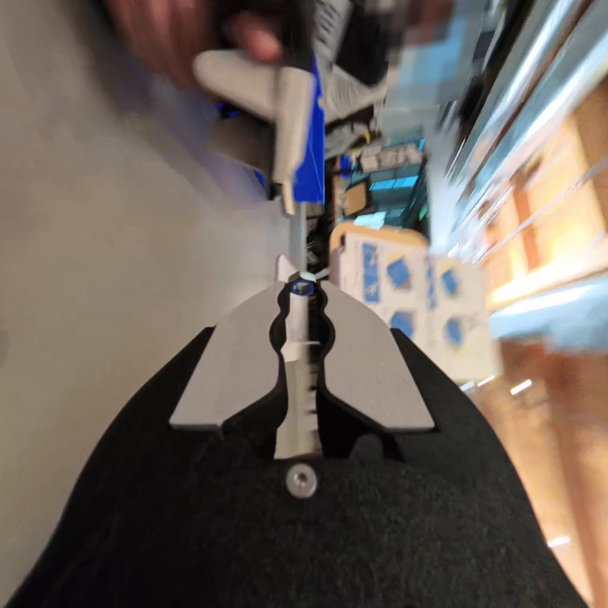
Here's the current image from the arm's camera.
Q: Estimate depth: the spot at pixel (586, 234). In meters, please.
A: 2.816
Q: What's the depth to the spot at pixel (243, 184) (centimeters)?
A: 37.8
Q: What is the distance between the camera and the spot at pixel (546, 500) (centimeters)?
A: 351.4
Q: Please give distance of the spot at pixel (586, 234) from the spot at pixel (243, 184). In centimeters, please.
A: 407.7
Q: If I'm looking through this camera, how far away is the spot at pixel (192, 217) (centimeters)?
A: 26.0
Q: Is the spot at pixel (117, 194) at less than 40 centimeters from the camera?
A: yes
